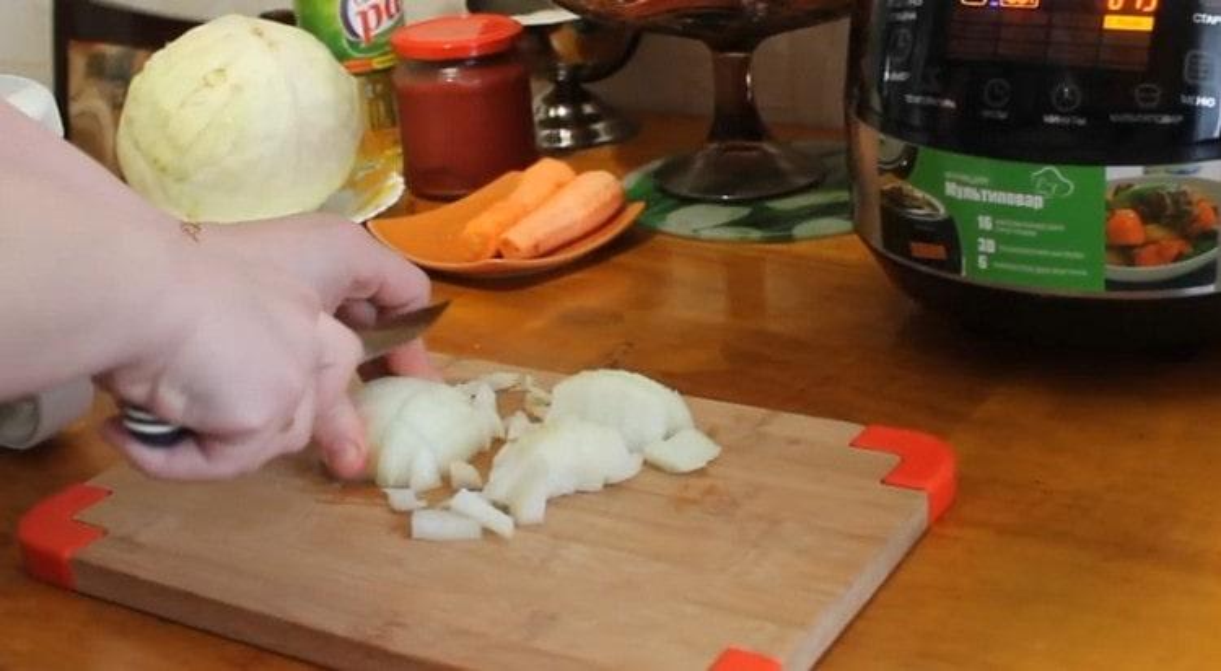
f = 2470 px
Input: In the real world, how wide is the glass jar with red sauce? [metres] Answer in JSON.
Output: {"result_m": 0.1}
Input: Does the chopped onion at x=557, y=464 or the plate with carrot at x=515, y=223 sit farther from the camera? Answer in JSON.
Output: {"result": "plate with carrot"}
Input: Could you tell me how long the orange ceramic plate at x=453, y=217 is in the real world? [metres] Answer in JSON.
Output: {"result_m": 0.2}
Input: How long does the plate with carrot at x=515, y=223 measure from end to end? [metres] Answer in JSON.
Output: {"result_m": 0.2}
